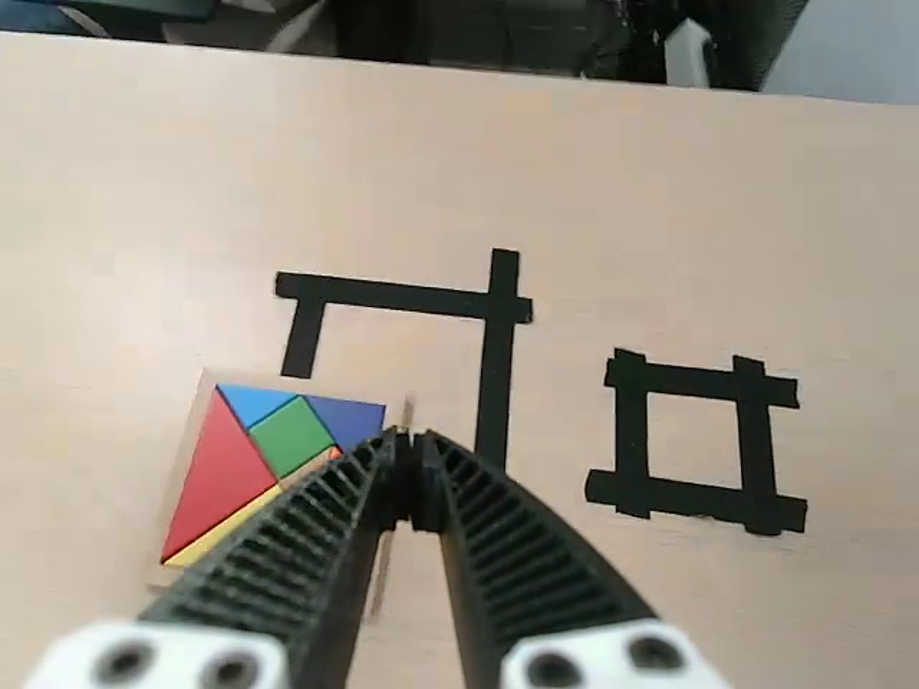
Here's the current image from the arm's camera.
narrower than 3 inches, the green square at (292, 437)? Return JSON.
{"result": true}
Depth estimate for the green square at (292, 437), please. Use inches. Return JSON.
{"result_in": 14.5}
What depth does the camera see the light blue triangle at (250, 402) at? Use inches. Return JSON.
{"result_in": 14.8}
